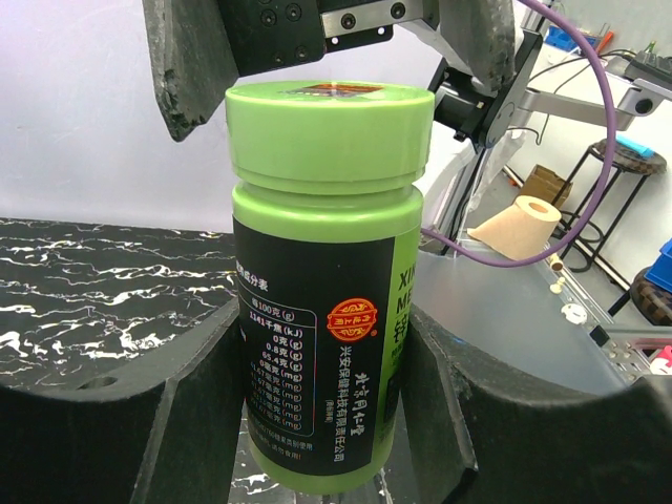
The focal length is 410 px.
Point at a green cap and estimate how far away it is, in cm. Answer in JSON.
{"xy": [316, 137], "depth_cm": 7.8}
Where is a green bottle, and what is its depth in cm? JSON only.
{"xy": [330, 154], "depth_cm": 7.9}
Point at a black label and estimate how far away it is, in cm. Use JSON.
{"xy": [313, 298], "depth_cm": 9.3}
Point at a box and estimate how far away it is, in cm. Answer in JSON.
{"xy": [542, 184], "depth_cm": 268.0}
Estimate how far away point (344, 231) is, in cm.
8.6
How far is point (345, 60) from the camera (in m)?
0.638
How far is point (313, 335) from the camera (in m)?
0.097
